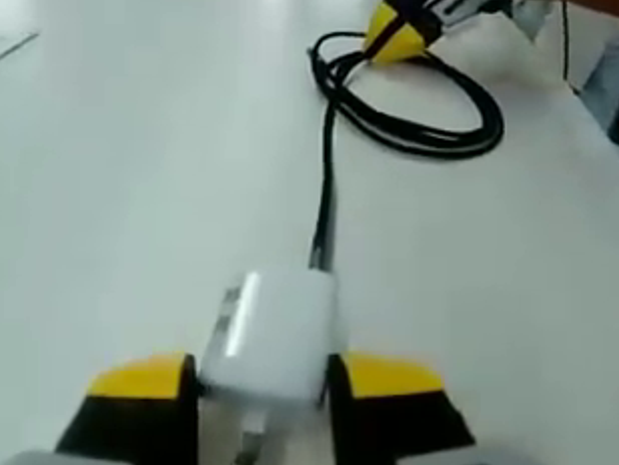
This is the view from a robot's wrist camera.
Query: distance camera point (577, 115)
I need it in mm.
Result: Approx. 353 mm
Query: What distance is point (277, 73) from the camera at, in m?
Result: Approx. 0.310 m
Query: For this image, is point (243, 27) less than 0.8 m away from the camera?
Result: Yes
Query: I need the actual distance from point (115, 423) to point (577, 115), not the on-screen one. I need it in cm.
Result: Approx. 44.4 cm
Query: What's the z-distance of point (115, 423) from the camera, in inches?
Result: Approx. 3.0 in
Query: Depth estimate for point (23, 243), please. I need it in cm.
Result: Approx. 16.3 cm
